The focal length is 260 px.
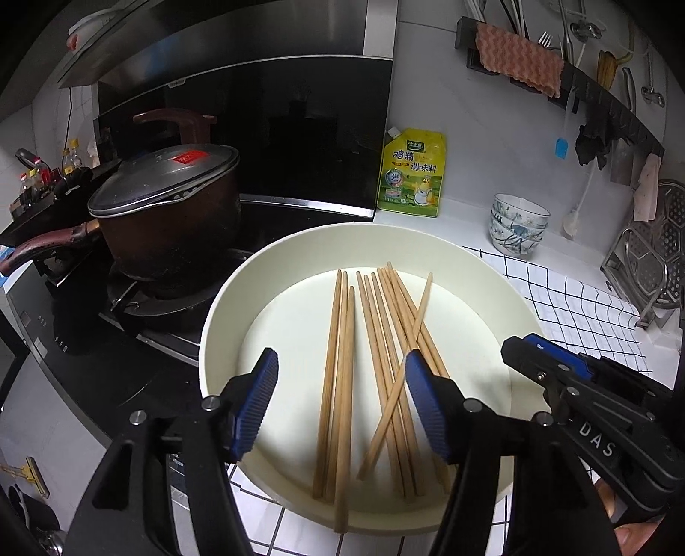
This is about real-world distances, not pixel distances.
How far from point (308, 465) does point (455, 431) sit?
0.14 meters

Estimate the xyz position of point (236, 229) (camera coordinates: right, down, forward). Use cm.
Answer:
(-12.7, -6.9, 29.3)

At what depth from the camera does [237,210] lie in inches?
11.28

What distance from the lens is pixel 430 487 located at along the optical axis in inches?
5.68

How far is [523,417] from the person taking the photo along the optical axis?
163 mm

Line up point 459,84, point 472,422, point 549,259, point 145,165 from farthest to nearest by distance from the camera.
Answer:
point 549,259, point 459,84, point 145,165, point 472,422

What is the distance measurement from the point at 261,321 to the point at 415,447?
18.2cm

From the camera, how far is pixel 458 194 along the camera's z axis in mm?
496

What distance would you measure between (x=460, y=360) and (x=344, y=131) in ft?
1.30

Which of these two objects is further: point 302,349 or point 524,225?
point 524,225

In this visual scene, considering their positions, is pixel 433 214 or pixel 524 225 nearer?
pixel 524 225

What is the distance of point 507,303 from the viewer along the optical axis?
0.24m

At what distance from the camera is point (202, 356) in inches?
5.98

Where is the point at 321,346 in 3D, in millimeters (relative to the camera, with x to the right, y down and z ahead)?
(-19, 55, 238)

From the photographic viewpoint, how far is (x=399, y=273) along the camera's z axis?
1.049 feet

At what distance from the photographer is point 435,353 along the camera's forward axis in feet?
0.76

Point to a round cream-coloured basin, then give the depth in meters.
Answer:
(300,248), 0.277 meters
